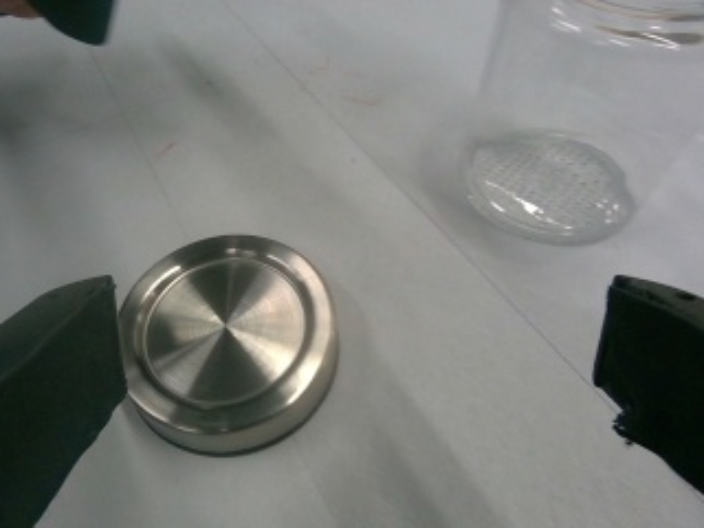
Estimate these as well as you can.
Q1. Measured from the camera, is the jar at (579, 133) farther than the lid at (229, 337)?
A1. Yes.

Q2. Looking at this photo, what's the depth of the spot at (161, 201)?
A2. 0.207 m.

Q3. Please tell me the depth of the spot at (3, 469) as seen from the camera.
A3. 0.054 m.

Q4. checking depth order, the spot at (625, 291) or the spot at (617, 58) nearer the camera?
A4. The spot at (625, 291).

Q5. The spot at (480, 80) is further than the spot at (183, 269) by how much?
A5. 0.102 m.

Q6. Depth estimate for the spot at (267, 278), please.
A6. 0.162 m.

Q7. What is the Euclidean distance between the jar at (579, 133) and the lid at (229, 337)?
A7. 0.194 m.

